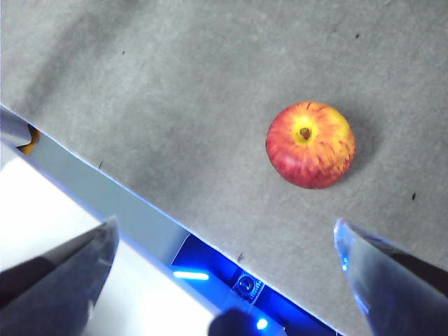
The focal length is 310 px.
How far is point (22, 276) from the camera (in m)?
0.067
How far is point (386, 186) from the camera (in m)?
0.278
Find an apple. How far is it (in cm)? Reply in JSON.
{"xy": [310, 145], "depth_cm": 24.7}
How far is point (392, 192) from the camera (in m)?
0.275
